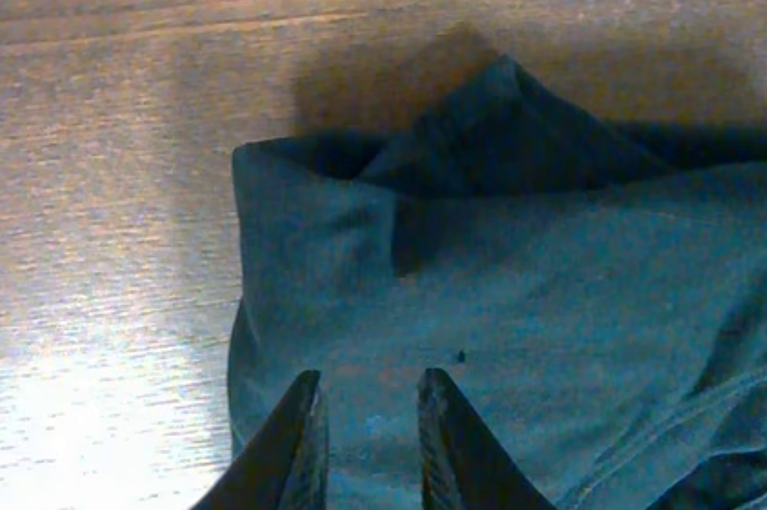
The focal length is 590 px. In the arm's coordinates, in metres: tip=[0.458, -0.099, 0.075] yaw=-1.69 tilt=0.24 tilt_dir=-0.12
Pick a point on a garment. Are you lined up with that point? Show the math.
Garment: at (673, 287)
Going straight down, the gripper lands at: (374, 315)
Error right in the picture ≈ 0.067 m
Error up in the picture ≈ 0.005 m
Picture right, in the arm's axes = (cos(yaw), sin(yaw)) = (cos(-1.69), sin(-1.69)) = (-0.119, -0.993)
Picture up, in the arm's axes = (-sin(yaw), cos(yaw)) = (0.993, -0.119)
Move = error right · picture right + error up · picture up = 0.067 · (-0.119, -0.993) + 0.005 · (0.993, -0.119) = (-0.003, -0.067) m
Goal = tip + move = (0.458, -0.099) + (-0.003, -0.067) = (0.455, -0.166) m
Length of the move = √((-0.003)² + (-0.067)²) = 0.067 m
Lined up (within 0.02 m)? 0.067 ≥ 0.02, so no
